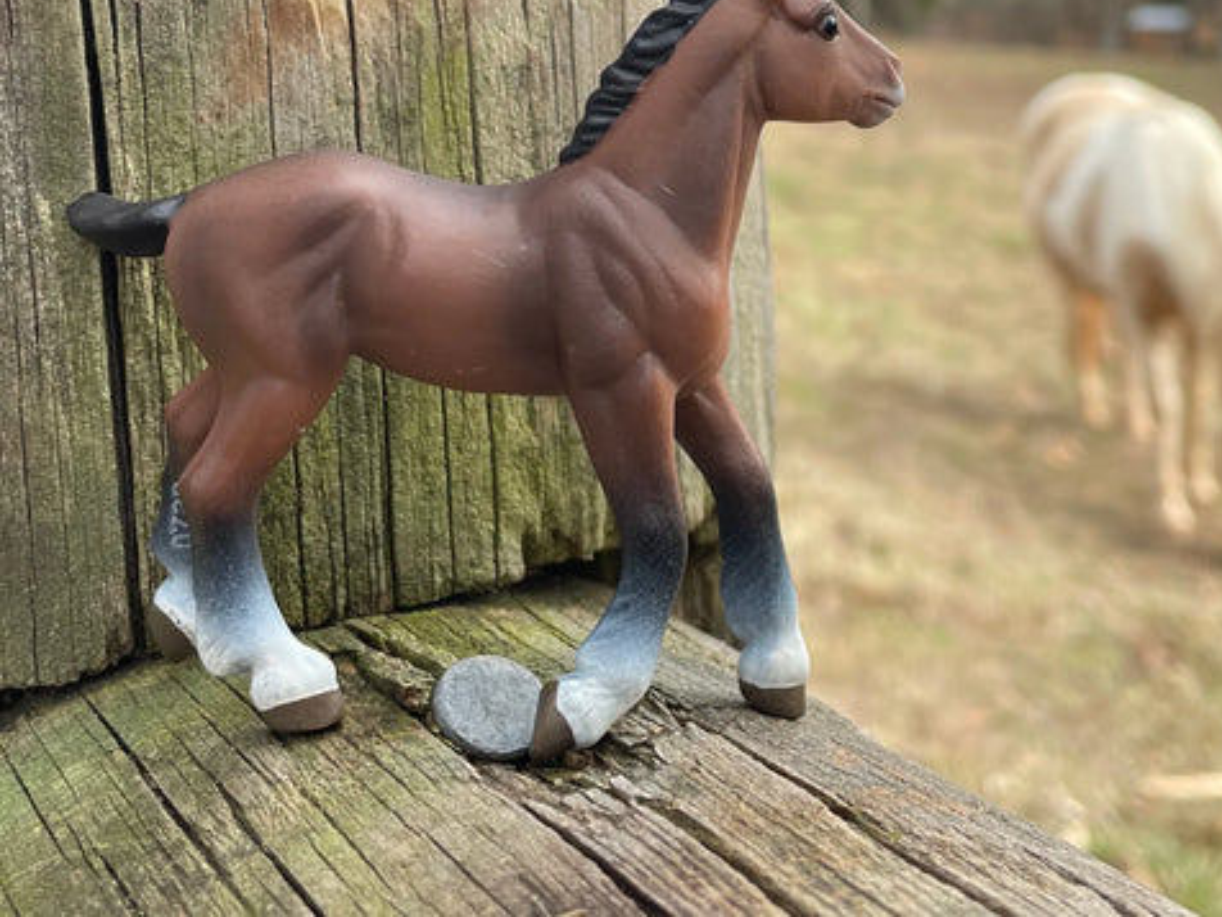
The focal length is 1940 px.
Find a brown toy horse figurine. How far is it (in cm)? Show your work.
Position in the image: (507, 324)
Endpoints: (152, 610), (892, 55)
Span in pixels = √((892 - 152)² + (610 - 55)²) = 925 px
Physical span ≈ 9.4 cm
Depth = focal length × physical span / span in pixels = 1940 × 9.4 / 925 = 19.7 cm
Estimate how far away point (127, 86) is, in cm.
22.0
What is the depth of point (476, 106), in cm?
23.4
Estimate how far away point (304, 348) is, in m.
0.20
